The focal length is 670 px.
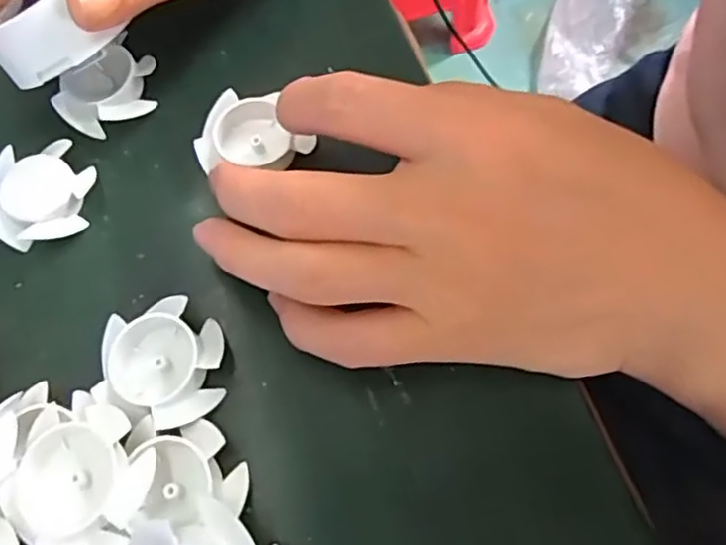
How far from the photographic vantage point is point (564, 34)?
3.688 ft

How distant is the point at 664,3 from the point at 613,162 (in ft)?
3.675

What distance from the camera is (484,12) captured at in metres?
1.149

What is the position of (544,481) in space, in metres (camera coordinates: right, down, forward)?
(0.048, 0.056, 0.201)

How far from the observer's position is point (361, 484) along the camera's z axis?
201 mm

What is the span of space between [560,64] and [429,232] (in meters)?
1.035

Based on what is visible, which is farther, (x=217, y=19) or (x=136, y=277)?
(x=217, y=19)

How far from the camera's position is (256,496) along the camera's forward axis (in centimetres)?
19.5

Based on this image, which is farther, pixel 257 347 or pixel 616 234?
pixel 257 347

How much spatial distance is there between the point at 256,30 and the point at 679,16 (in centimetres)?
108.8

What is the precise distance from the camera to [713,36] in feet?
0.865

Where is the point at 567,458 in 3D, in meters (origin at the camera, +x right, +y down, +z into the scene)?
(0.054, 0.050, 0.202)

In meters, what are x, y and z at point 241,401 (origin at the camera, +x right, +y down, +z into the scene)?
(-0.038, 0.039, 0.205)

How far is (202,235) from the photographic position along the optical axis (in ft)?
0.678

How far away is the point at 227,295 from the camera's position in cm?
22.0

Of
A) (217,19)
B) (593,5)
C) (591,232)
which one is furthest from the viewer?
(593,5)

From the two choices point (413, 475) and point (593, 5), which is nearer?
point (413, 475)

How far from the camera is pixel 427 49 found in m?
1.166

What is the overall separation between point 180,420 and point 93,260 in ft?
0.231

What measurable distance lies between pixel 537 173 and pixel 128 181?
143 millimetres

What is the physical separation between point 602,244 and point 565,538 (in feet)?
0.258

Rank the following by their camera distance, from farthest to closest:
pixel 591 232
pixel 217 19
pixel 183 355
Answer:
pixel 217 19, pixel 183 355, pixel 591 232

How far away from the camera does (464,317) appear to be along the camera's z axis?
0.191 meters
